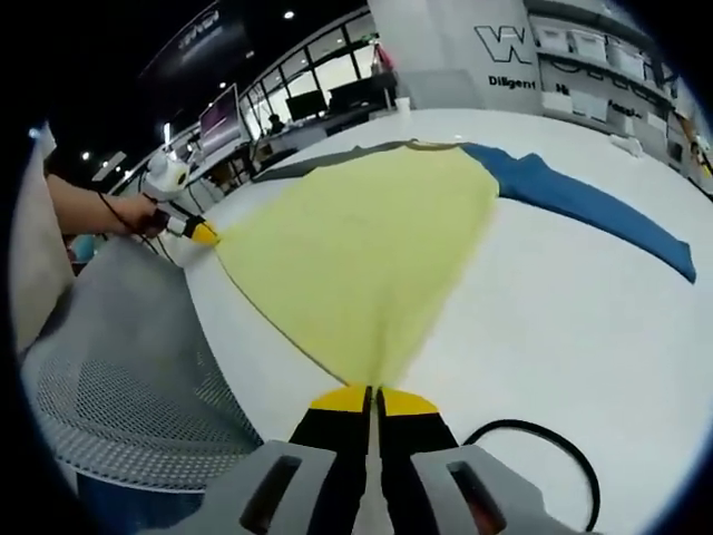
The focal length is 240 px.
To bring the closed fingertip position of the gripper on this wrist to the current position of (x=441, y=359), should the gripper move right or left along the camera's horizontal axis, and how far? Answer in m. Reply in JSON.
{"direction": "right", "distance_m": 0.030}

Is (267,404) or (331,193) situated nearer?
(267,404)

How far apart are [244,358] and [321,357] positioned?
71mm

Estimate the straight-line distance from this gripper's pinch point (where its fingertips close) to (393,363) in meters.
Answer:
0.008

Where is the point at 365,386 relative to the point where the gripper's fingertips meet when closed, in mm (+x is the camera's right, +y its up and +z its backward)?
(-13, 5, 24)

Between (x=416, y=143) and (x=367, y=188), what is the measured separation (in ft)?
0.672

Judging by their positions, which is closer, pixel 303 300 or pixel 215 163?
pixel 303 300

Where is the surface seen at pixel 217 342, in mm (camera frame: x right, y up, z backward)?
(-143, -60, -184)

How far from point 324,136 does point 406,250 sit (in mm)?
2313

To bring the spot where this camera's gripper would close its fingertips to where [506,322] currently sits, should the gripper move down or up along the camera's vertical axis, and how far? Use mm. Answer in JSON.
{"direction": "up", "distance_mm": 28}

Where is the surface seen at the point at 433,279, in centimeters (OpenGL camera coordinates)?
(4.7, 0.0, -16.8)

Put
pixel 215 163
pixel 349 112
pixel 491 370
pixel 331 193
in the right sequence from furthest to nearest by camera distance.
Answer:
pixel 349 112, pixel 215 163, pixel 331 193, pixel 491 370

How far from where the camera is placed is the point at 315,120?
6.864ft

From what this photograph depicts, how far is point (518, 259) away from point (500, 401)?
0.112 metres

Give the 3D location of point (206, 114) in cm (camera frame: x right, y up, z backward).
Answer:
(-69.1, 70.1, -63.0)

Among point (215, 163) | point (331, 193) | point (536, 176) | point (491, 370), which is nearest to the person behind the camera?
point (491, 370)

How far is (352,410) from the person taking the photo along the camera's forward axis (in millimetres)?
81

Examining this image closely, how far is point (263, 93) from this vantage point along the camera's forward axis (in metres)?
3.978

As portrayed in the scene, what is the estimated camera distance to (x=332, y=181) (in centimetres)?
37.6

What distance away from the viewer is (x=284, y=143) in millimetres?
2355

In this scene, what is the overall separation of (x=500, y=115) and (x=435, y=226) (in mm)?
820

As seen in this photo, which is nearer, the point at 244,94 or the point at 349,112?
the point at 349,112

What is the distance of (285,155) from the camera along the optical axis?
2394 millimetres

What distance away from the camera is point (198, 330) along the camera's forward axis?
0.202 m

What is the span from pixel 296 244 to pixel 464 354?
8.16 inches

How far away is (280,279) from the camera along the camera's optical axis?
21.9 cm

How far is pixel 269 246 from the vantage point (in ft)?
0.892
